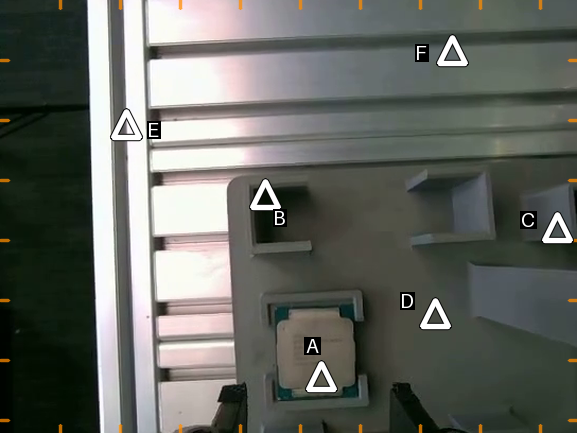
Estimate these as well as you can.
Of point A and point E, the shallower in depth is point A.
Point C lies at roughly 0.22 m from the camera.
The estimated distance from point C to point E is 0.26 m.
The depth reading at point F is 0.27 m.
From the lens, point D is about 0.25 m away.
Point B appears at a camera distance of 0.24 m.
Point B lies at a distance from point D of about 0.12 m.
